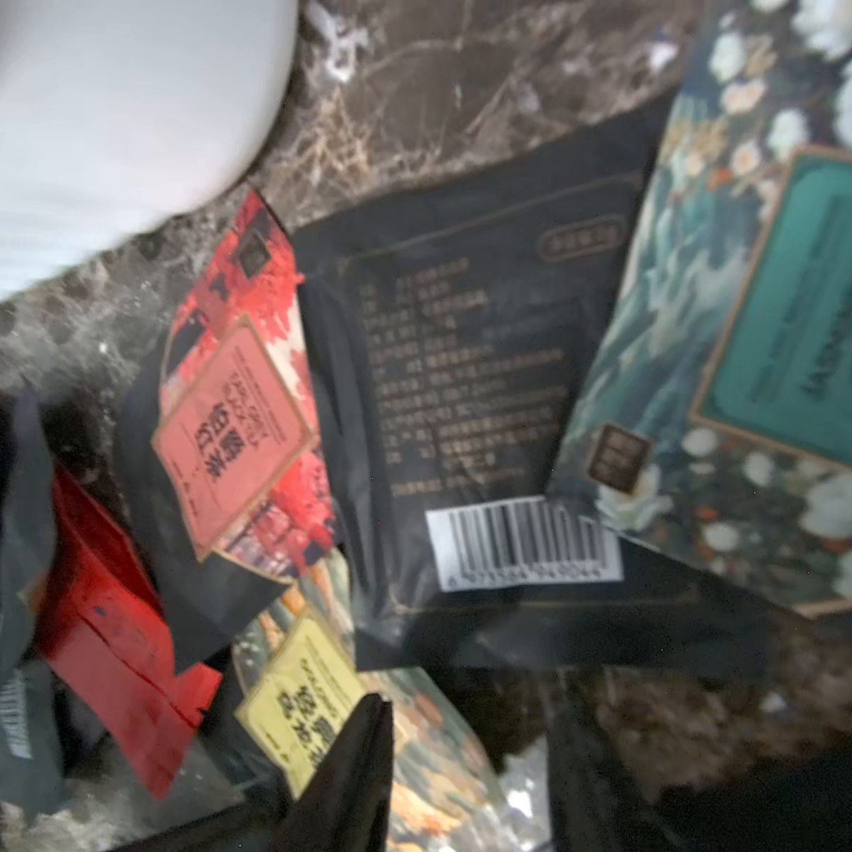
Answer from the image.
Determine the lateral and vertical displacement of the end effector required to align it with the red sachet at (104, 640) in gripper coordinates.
left 4.3 inches; down 1.1 inches

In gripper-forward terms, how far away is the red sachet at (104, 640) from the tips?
1.5 inches

